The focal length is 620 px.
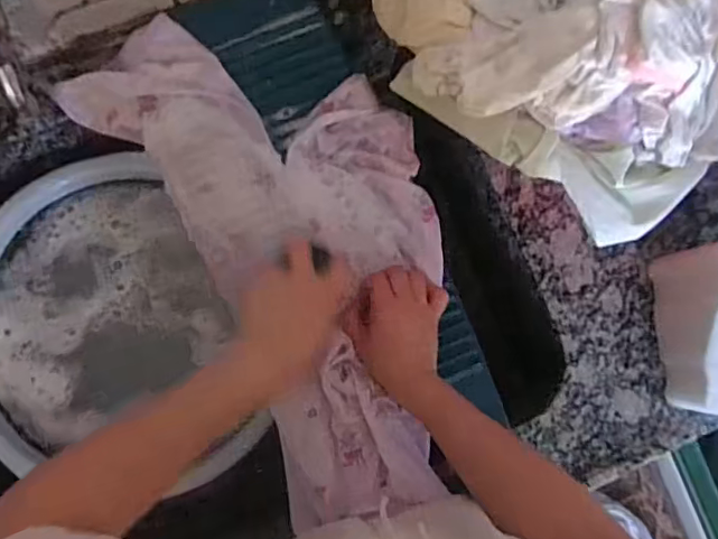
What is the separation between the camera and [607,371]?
64.5 centimetres

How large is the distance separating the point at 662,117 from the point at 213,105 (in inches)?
15.46

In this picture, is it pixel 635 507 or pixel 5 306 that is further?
pixel 635 507

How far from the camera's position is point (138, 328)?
0.693m

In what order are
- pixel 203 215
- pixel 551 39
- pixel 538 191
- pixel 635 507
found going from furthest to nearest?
pixel 635 507 → pixel 538 191 → pixel 203 215 → pixel 551 39

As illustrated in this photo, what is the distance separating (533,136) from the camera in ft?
1.634

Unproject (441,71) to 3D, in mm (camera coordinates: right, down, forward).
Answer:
(65, -155, 489)

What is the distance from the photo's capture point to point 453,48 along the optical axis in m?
0.496

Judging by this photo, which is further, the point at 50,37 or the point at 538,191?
the point at 538,191

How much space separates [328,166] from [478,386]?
0.856 feet

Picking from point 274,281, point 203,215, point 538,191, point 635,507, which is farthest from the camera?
point 635,507

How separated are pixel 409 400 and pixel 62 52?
0.467 meters

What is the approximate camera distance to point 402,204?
2.010ft

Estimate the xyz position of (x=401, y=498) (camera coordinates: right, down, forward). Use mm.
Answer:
(38, 203, 551)

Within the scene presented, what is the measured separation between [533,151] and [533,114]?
0.096 feet

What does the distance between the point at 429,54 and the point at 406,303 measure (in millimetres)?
214

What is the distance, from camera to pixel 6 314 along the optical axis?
0.666m

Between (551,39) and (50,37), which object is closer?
(551,39)

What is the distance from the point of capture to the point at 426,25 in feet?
1.687

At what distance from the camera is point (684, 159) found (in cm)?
51.5

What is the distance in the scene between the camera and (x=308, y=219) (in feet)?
1.989

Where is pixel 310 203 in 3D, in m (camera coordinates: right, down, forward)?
(-0.047, -0.064, 0.606)

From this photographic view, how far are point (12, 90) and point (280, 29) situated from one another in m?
0.260
